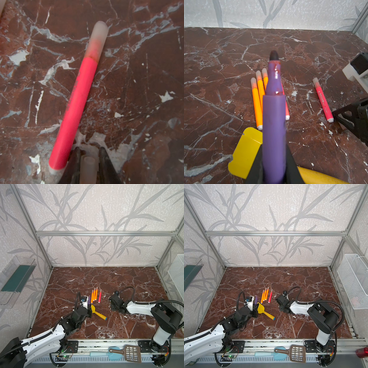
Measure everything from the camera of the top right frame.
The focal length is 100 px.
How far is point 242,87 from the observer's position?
0.276m

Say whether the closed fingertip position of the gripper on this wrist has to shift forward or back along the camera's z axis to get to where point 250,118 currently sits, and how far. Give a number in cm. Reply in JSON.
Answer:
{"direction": "forward", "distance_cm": 13.7}

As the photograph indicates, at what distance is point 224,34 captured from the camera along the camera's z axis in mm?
409

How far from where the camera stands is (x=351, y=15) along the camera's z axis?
629mm

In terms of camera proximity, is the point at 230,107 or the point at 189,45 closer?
the point at 230,107

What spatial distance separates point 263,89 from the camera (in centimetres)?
26.6

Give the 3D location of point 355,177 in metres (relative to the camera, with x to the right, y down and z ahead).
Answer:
(0.152, 0.152, 0.199)

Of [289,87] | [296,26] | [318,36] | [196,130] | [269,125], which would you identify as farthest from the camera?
[296,26]

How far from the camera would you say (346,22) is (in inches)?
25.67

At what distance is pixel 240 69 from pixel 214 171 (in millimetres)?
237

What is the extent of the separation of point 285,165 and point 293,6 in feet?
2.024

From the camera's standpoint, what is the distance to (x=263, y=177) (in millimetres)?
67

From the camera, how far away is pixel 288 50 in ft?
1.370

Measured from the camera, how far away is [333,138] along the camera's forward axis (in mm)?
236

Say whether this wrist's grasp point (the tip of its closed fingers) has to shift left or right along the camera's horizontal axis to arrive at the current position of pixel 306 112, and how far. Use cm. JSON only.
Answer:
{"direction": "right", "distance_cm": 8.0}

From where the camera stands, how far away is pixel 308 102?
0.933ft

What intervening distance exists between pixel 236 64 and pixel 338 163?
1.146ft

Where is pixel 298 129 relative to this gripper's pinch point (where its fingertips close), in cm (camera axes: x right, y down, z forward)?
(5.2, 2.9, 14.0)

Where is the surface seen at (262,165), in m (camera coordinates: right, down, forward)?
(-0.009, 0.046, 0.069)

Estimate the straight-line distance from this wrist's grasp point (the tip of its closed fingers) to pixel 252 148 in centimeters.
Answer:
10.8

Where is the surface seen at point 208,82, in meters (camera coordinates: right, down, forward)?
(-0.176, -0.022, 0.268)

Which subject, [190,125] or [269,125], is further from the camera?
[190,125]

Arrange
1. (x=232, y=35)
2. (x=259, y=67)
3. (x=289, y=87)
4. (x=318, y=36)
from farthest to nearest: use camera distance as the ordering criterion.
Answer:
(x=318, y=36) > (x=232, y=35) > (x=259, y=67) > (x=289, y=87)

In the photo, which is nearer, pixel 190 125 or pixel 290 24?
pixel 190 125

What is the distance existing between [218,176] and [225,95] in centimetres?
15.3

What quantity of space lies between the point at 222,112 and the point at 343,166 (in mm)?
272

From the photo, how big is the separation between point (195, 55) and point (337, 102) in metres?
0.450
